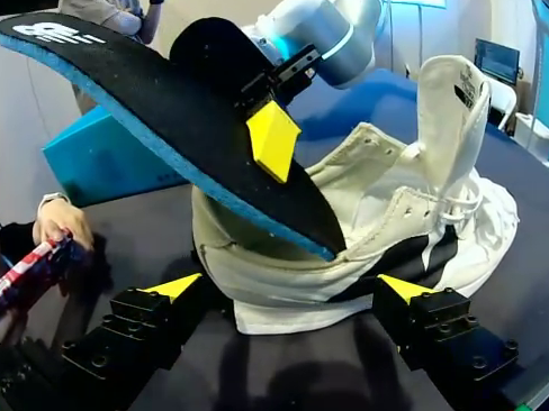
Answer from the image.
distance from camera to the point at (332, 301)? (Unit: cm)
13.7 cm
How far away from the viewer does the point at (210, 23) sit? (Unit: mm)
142 mm
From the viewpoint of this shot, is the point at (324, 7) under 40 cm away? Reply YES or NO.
YES
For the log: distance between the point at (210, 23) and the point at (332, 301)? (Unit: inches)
8.7 in
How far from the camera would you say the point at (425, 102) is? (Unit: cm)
12.0 cm
